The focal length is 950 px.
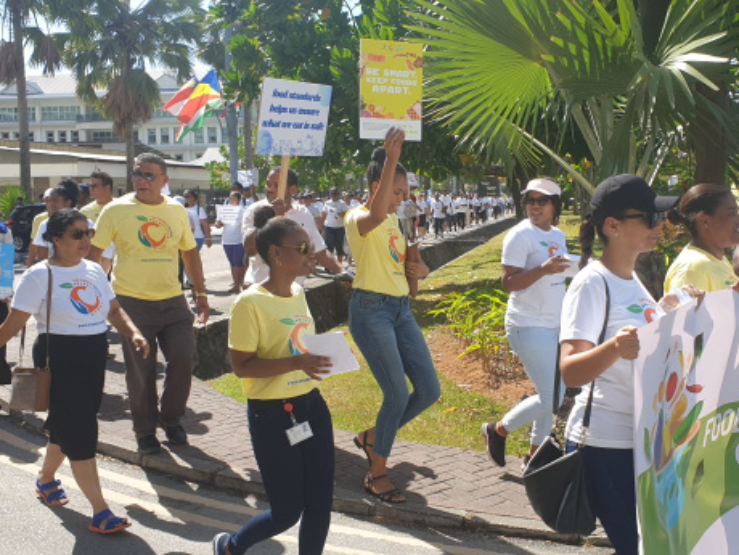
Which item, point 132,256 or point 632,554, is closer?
point 632,554

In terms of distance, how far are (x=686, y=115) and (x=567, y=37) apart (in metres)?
0.98

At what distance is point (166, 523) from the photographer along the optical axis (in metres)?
5.31

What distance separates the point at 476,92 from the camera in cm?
721

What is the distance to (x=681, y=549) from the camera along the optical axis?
3.10 m

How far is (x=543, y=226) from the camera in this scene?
5528mm

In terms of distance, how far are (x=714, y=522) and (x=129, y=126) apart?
38.4m

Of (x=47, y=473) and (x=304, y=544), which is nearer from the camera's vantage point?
(x=304, y=544)

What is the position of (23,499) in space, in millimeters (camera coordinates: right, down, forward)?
(-2007, 1290, 5712)

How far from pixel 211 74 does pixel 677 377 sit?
22.0 m

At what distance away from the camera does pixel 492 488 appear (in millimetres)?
5559

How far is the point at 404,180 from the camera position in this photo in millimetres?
5368

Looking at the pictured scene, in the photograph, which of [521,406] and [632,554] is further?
[521,406]

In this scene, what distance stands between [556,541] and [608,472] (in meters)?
1.88

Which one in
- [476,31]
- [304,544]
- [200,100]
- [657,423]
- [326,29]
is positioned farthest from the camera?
[200,100]

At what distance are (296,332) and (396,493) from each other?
1.72m

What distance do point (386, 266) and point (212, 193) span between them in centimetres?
5453

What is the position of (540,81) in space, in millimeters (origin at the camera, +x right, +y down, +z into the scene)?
(1323, -1518, 7299)

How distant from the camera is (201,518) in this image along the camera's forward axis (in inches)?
212

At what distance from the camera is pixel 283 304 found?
4.05 metres

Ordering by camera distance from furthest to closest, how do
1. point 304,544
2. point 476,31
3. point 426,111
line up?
point 426,111 → point 476,31 → point 304,544

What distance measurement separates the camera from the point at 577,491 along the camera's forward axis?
3180 mm

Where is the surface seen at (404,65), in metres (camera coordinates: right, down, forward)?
(0.27, -1.66, 7.45)
